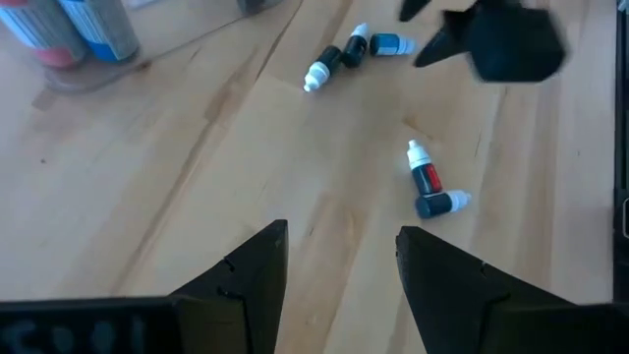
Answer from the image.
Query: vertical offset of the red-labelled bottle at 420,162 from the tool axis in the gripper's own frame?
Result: Go 2.1 cm down.
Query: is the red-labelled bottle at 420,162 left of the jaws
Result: no
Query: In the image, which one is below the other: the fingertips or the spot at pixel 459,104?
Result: The fingertips appear below the spot at pixel 459,104 in the image.
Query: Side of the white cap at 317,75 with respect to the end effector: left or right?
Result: The answer is left.
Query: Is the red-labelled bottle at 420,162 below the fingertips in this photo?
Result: No.
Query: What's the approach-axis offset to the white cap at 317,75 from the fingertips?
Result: That'd be 18.7 cm.
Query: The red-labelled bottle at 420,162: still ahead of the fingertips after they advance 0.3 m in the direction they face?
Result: no
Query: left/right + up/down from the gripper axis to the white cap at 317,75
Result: Move 1.0 cm left and 4.7 cm up.
